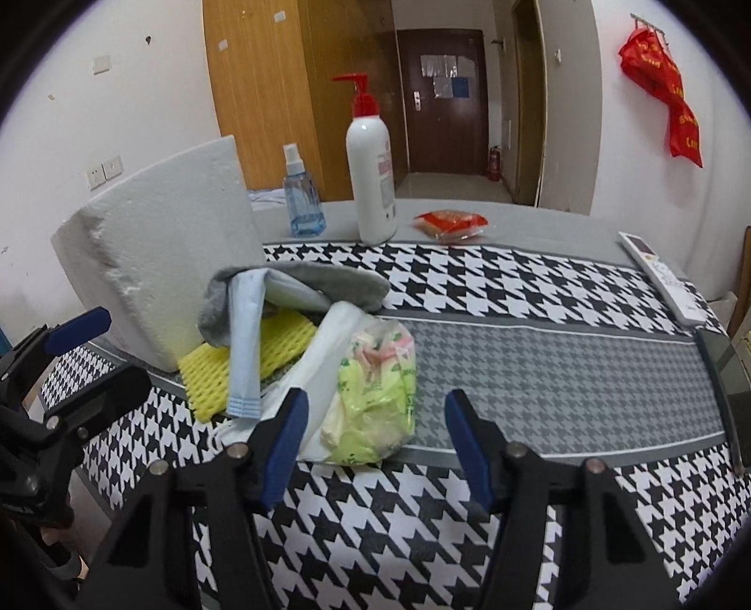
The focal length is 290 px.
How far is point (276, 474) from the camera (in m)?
0.07
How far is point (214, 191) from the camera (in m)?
0.21
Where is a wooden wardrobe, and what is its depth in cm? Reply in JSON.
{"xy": [282, 94], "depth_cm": 100.8}
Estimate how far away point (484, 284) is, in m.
0.25
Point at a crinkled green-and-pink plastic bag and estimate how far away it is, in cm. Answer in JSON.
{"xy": [376, 399], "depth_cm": 13.7}
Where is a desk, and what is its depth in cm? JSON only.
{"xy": [540, 376], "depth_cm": 16.7}
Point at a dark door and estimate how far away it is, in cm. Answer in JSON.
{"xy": [441, 99], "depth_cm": 267.3}
